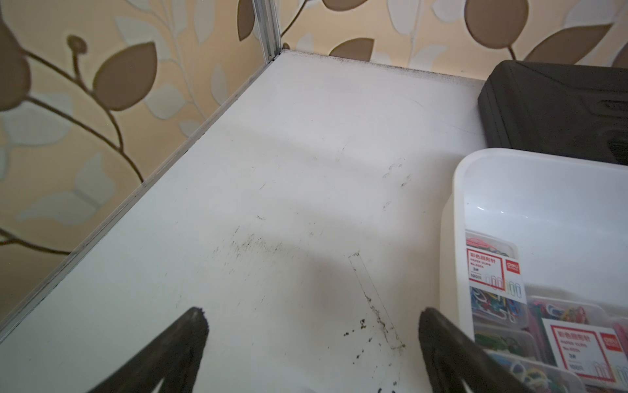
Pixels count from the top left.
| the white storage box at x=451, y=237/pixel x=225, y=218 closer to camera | The white storage box at x=451, y=237 |
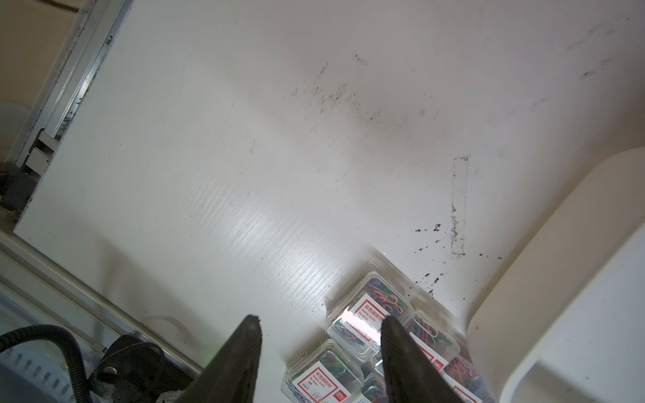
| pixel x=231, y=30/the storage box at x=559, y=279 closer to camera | The storage box at x=559, y=279 |
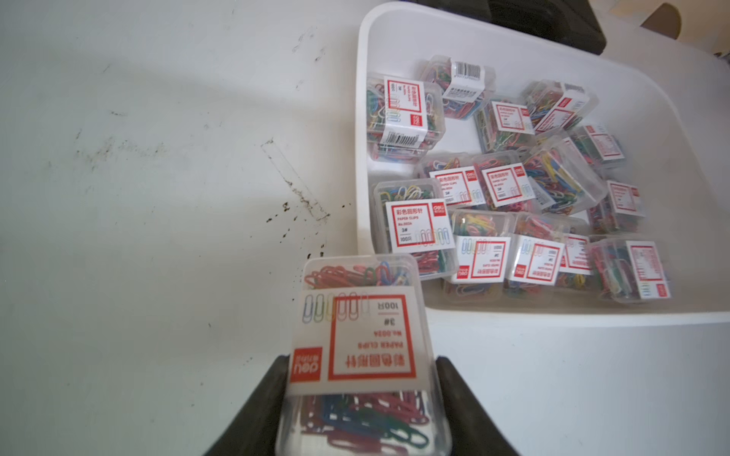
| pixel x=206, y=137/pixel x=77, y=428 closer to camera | Pixel x=77, y=428 |
